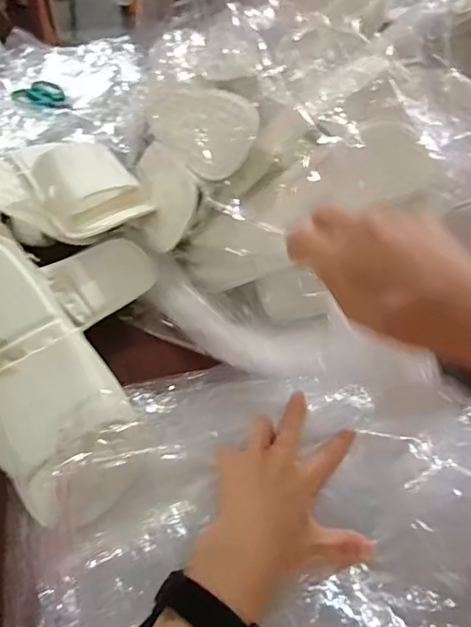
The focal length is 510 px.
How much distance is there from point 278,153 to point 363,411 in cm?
29.1

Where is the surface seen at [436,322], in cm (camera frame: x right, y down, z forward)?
(10.2, 0.5, 26.3)

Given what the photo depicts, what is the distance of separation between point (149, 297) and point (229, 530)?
292mm

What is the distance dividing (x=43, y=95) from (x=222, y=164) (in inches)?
18.65

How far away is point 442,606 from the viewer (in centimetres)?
37.7

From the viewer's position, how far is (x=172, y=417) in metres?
0.460

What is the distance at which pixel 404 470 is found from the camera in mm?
439

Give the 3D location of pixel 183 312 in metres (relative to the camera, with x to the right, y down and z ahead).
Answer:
(-0.055, -0.001, 0.534)

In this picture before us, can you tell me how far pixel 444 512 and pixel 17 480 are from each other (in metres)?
0.339

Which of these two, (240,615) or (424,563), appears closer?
(240,615)

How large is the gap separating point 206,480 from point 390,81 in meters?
0.407

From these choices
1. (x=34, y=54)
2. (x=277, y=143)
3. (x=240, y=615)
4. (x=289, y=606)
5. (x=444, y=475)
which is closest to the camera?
(x=240, y=615)

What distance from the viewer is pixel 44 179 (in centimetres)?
58.8

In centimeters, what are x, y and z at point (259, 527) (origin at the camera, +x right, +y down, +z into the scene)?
(1.5, 14.4, 34.8)

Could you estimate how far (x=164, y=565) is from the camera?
39.2cm

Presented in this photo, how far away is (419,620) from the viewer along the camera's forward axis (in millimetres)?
375

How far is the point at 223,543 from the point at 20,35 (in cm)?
97.6

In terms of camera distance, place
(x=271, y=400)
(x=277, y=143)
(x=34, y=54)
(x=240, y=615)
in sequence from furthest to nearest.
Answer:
(x=34, y=54) > (x=277, y=143) > (x=271, y=400) > (x=240, y=615)

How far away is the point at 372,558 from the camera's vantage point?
1.317ft

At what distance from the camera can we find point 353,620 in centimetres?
37.6

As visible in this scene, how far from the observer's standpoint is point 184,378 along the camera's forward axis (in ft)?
1.674

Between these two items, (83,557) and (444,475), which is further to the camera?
(444,475)

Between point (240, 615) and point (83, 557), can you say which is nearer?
point (240, 615)
